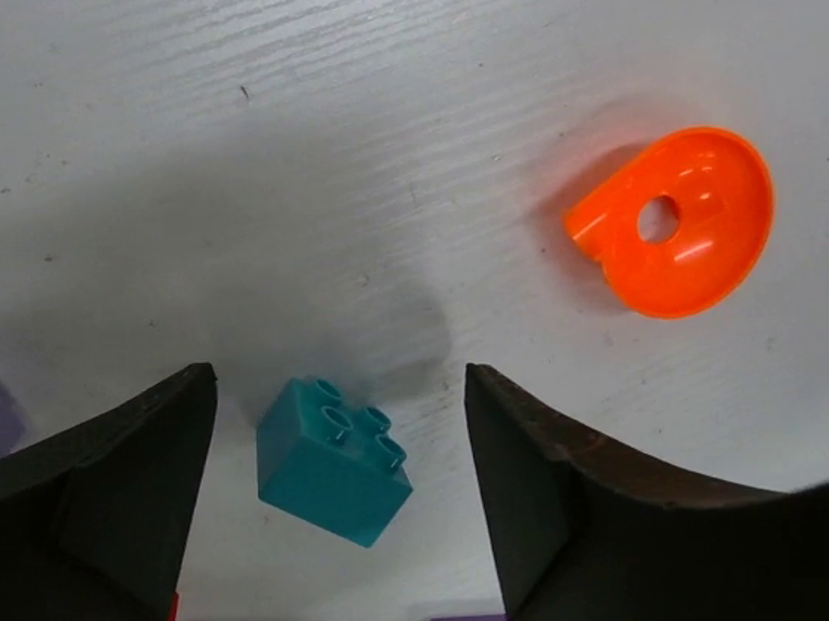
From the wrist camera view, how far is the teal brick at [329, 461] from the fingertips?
2.5 centimeters

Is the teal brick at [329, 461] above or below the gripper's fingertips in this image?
below

